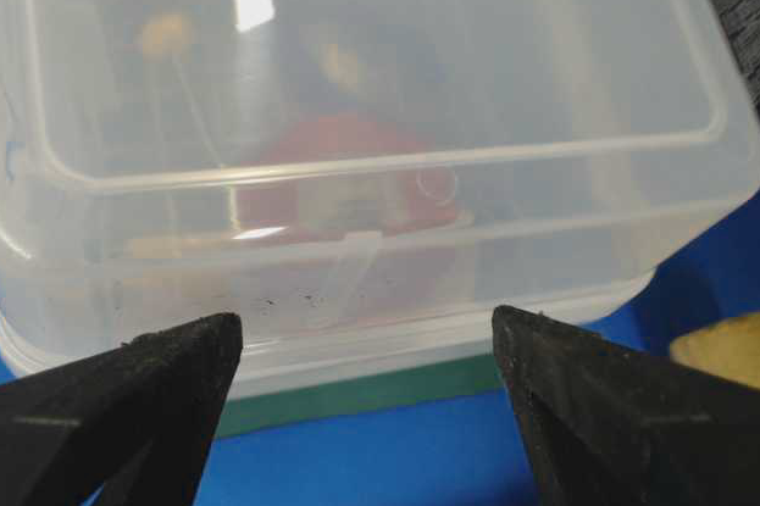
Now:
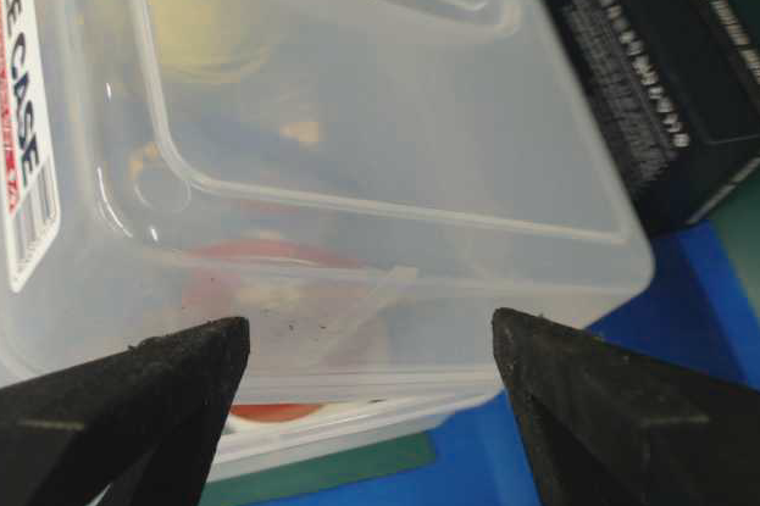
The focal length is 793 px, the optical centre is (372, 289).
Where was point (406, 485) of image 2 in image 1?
[476, 401]
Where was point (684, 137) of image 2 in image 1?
out of view
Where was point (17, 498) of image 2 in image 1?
on the gripper
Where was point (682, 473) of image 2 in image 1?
on the gripper
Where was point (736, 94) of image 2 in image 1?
out of view
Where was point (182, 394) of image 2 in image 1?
on the gripper
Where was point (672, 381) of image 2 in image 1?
on the gripper
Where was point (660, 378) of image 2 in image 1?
on the gripper
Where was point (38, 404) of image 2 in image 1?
on the gripper
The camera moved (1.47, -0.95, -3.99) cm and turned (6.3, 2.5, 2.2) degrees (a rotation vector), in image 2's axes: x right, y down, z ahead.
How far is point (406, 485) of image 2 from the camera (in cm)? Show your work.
Same point in image 1: (476, 401)
Lens distortion: small
With the camera's turn undone = (476, 401) rotated by (-6.3, -2.5, -2.2) degrees = (449, 487)
Parallax in x = 449 - 406 = 43 px
Pixels from centre = 449 - 372 = 77 px
Depth = (focal length * move right - pixels from centre * move ahead) / parallax = (793 * 1.47 - 77 * (-3.99)) / 43 = (1165.71 - (-307.23)) / 43 = 1472.94 / 43 = 34.3 cm
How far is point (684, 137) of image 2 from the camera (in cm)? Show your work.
Same point in image 1: out of view, so can't triangulate
Depth by eye ~ 33.1 cm
